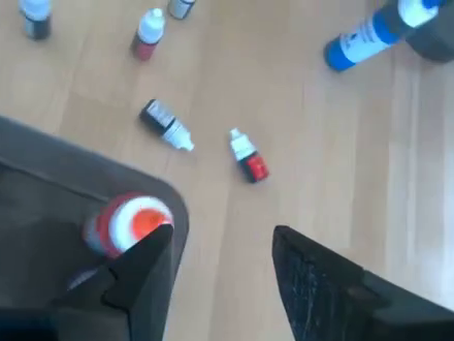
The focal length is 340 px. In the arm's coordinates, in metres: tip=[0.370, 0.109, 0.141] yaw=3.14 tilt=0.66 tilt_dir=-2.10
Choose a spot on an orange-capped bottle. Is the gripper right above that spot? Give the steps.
Orange-capped bottle: pixel (127, 224)
Spot straight below the gripper: (130, 248)
Error right in the image ≈ -0.022 m
Error up in the image ≈ 0.009 m
Image right, in the arm's axes = (cos(yaw), sin(yaw)) = (cos(3.14), sin(3.14)) = (-1.000, 0.002)
Image up, in the arm's axes = (-sin(yaw), cos(yaw)) = (-0.002, -1.000)
Move = error right × image right + error up × image up = -0.022 × (-1.000, 0.002) + 0.009 × (-0.002, -1.000) = (0.022, -0.009) m
Goal = tip + move = (0.370, 0.109) + (0.022, -0.009) = (0.392, 0.100) m
Length of the move = √(0.022² + (-0.009)²) = 0.024 m
Lined up (within 0.02 m)? 0.024 ≥ 0.02, so no
